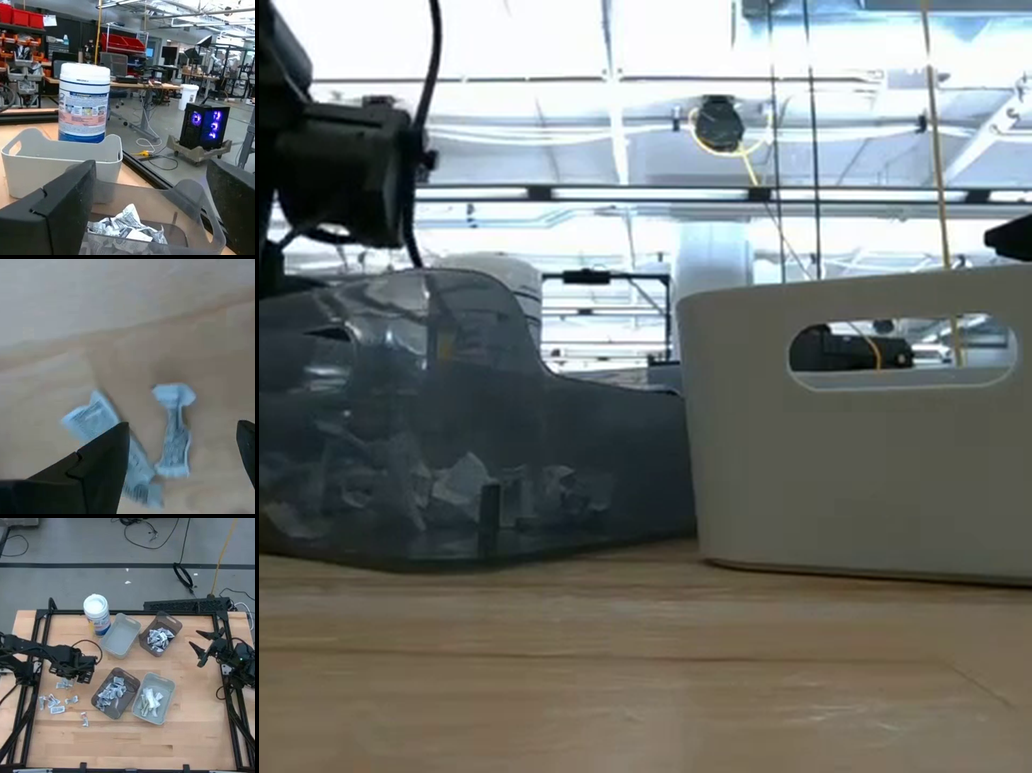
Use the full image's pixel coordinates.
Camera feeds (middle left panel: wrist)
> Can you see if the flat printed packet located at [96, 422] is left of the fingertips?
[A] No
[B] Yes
[B]
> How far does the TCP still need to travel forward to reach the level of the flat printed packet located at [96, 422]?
2.0 cm
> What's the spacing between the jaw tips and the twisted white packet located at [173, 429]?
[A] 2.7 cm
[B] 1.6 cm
[B]
